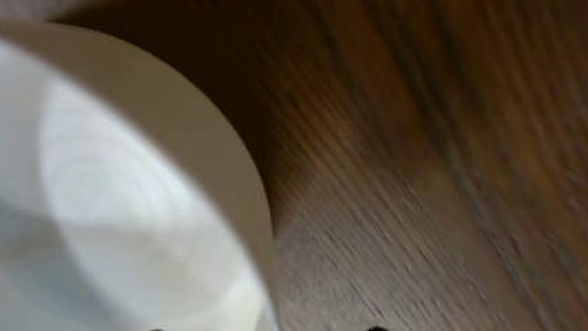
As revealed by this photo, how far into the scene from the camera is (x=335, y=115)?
0.11 m

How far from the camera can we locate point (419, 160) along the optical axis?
10.8 cm

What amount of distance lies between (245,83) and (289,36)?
15mm

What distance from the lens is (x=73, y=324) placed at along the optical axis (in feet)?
0.47

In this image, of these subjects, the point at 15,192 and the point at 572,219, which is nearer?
the point at 572,219

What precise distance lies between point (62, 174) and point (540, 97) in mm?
123

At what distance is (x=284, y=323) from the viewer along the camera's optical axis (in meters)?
0.14

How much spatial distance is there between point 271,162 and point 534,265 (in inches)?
2.83

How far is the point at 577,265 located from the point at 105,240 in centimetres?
13.1

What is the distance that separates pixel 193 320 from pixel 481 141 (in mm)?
98

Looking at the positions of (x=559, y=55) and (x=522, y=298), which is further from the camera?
(x=522, y=298)

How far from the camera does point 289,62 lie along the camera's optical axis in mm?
103

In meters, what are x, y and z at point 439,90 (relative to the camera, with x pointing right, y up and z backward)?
(0.032, 0.016, -0.101)

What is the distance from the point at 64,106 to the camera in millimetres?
115

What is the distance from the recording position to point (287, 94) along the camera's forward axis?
0.350 feet

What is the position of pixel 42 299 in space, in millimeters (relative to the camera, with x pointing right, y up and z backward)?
(-83, -44, -139)

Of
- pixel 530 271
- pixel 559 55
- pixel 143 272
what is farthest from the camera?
pixel 143 272

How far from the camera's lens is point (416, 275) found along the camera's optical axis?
0.12m

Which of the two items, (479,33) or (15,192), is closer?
(479,33)

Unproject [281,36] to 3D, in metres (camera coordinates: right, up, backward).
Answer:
(-0.003, 0.028, -0.101)

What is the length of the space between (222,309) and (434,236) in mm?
65

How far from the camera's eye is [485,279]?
0.12 metres

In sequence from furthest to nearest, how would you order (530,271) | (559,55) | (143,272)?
1. (143,272)
2. (530,271)
3. (559,55)
